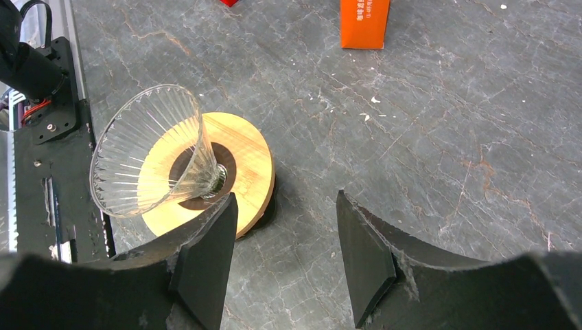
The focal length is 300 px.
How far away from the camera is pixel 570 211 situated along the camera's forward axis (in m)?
0.271

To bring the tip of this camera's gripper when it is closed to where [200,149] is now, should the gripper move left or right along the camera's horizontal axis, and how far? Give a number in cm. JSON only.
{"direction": "left", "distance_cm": 5.4}

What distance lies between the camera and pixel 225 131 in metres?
0.259

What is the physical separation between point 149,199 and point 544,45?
0.446 meters

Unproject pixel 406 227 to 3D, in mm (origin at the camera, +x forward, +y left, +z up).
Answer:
(292, -115, -61)

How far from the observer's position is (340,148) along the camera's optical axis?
336 millimetres

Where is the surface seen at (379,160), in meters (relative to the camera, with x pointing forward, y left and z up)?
(0.322, -0.098, 0.006)

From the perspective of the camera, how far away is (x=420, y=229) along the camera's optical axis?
0.289m

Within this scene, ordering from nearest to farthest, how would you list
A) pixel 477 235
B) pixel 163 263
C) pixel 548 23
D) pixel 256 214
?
pixel 163 263 → pixel 256 214 → pixel 477 235 → pixel 548 23

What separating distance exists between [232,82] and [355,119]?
0.568ft

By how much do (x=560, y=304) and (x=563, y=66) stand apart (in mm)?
416

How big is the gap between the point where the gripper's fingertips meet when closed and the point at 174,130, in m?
0.150

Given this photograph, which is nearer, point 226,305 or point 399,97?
point 226,305

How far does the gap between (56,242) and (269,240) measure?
0.869 feet

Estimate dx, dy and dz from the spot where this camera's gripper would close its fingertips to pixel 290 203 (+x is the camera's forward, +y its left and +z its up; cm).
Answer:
(17.4, -0.3, -2.4)

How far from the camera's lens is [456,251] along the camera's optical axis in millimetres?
276

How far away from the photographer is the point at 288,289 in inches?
11.49

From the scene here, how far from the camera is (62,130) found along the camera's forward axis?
16.26 inches

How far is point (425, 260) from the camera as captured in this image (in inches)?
2.64

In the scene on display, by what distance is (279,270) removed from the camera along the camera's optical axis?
0.984 ft

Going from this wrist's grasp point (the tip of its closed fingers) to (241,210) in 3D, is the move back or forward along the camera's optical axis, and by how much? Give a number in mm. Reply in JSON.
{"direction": "forward", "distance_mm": 80}

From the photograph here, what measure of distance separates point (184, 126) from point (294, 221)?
0.147m

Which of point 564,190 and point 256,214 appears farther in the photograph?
point 564,190

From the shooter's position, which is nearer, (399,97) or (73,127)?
(399,97)

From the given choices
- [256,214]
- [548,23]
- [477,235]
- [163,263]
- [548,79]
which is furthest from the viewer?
[548,23]

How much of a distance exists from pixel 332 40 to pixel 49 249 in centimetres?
44.1

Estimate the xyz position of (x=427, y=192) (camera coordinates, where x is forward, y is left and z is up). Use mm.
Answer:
(301, -140, -27)
